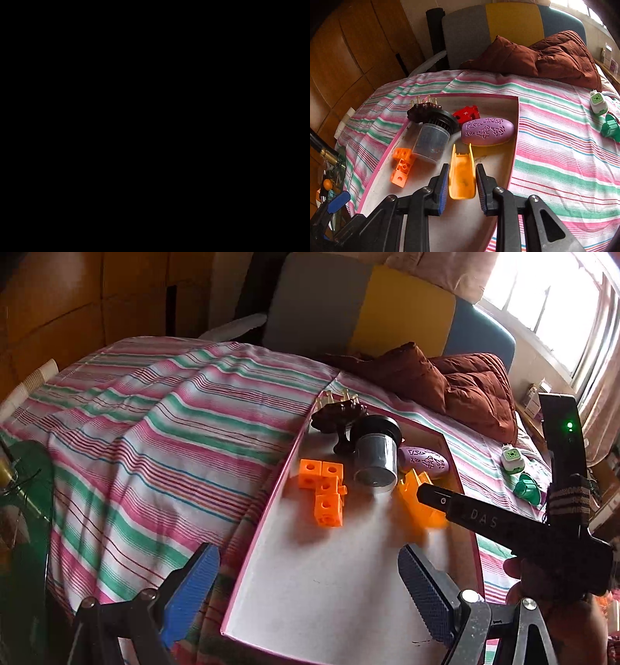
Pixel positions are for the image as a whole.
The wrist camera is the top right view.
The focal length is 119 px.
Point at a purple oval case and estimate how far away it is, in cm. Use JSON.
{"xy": [487, 132], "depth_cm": 15.0}
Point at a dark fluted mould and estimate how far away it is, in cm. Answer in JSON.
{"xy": [423, 111], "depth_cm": 17.4}
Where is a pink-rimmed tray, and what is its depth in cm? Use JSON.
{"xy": [514, 147], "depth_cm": 12.6}
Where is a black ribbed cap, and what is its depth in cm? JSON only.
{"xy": [447, 118], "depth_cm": 16.0}
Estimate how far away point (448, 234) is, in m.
0.104
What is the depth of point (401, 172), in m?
0.152
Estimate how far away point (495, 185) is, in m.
0.086
